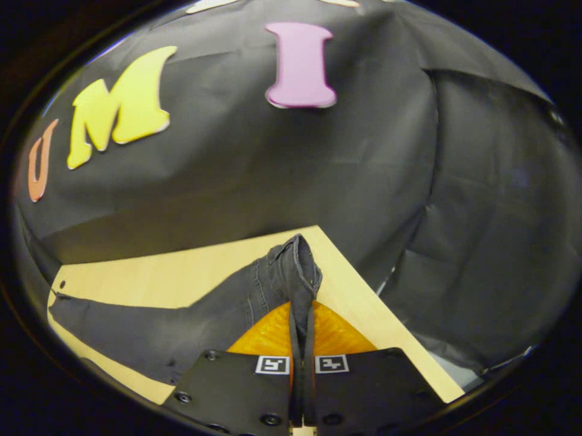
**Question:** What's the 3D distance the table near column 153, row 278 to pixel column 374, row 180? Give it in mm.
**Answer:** 667 mm.

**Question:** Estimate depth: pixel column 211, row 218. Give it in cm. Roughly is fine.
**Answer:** 47 cm.

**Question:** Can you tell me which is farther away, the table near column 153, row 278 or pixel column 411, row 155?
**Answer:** Pixel column 411, row 155.

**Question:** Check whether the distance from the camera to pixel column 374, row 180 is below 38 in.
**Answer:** Yes.

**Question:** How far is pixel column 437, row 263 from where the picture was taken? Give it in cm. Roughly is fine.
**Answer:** 55 cm.

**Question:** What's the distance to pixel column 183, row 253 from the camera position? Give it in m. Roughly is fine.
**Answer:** 0.47 m.

